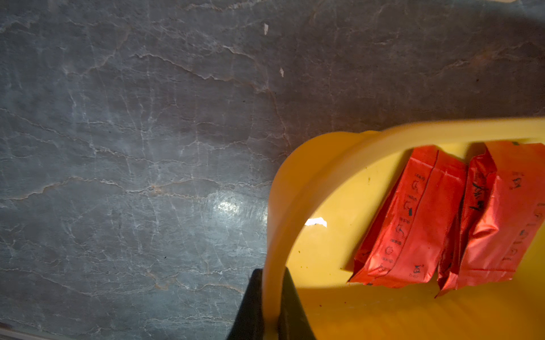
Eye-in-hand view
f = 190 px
Q: Distance, please: fingertips to the bag at pixel [396, 259]. Give it in cm. Answer in a sentence.
A: That's about 9.4 centimetres.
